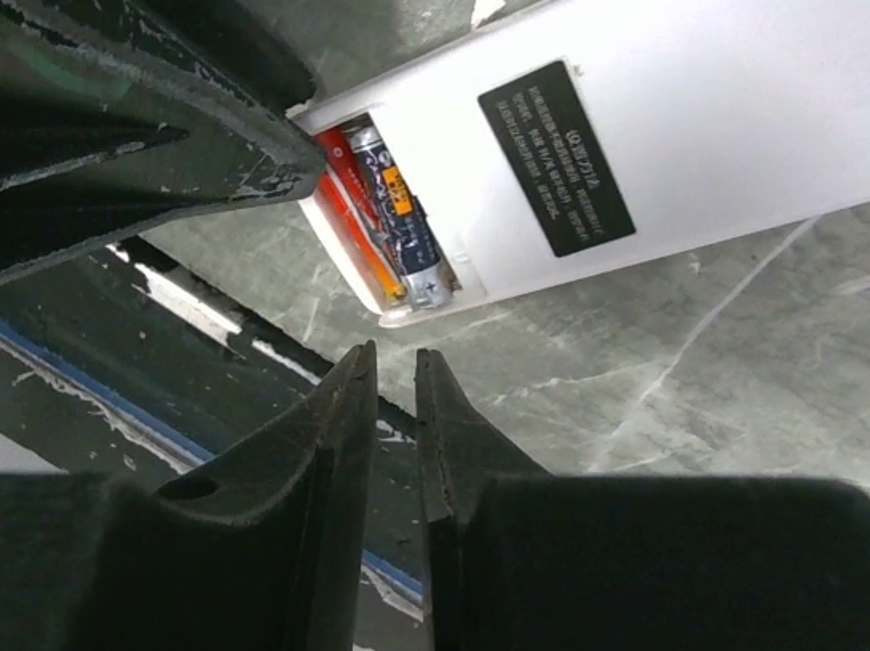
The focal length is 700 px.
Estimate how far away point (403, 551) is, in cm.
24.1
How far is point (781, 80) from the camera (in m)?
0.11
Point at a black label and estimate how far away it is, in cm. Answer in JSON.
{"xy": [533, 109], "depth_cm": 12.6}
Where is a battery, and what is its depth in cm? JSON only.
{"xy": [406, 232], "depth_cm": 14.9}
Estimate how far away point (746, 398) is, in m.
0.17
